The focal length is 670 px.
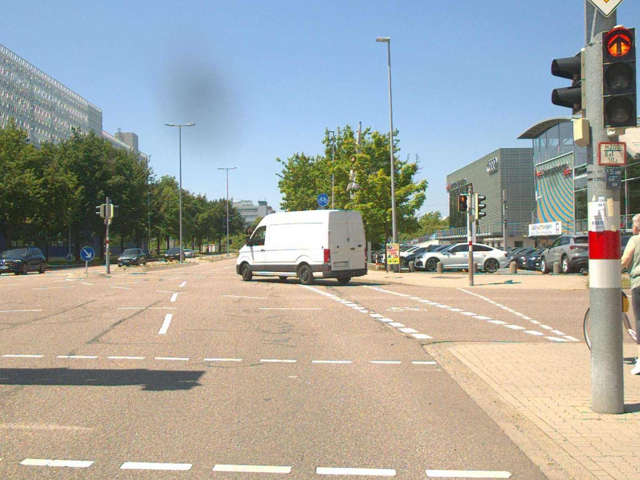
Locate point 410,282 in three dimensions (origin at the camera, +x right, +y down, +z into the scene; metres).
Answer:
(3.31, 1.46, 24.40)

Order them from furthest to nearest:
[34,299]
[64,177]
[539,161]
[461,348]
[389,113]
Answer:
[64,177] → [539,161] → [389,113] → [34,299] → [461,348]

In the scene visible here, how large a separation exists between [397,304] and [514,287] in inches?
283

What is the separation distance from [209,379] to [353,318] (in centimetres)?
574

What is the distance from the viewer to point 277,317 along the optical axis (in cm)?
1312

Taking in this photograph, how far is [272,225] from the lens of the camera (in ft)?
82.0

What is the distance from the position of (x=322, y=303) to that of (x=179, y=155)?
122ft

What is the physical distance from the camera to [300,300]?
16.8 meters

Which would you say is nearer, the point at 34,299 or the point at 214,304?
the point at 214,304

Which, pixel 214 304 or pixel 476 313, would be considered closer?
pixel 476 313

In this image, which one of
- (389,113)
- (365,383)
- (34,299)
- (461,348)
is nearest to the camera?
(365,383)

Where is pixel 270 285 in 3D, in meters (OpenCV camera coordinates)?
(-1.72, 1.50, 23.06)

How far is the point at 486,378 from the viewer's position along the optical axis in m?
7.36

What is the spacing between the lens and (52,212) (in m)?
69.9

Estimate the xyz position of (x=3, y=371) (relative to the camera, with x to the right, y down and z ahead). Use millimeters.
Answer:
(-3549, 1410, 7535)

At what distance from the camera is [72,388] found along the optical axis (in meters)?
6.75

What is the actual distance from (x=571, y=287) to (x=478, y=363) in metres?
14.4

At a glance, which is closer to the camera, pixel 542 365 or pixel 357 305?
pixel 542 365

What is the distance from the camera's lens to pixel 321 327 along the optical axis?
11572 millimetres

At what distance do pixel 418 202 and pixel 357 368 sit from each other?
25.2 metres

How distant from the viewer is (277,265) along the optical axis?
2456 cm

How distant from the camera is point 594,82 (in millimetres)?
6022

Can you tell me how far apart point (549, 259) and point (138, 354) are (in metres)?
24.6
